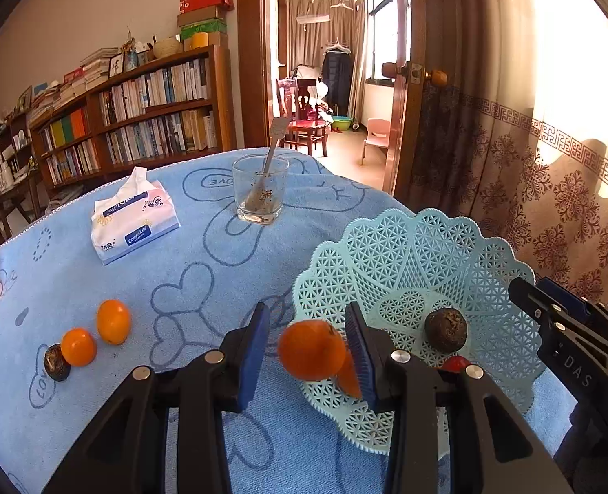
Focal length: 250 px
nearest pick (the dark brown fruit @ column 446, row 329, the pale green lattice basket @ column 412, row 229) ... dark brown fruit
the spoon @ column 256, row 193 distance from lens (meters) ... 0.299
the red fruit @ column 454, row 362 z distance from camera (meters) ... 0.149
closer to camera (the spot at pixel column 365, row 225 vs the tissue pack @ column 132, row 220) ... spot at pixel column 365, row 225
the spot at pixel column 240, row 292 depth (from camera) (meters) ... 0.238
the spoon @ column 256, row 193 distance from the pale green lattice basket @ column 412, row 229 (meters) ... 0.184
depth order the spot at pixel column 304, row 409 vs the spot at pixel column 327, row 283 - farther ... spot at pixel column 327, row 283
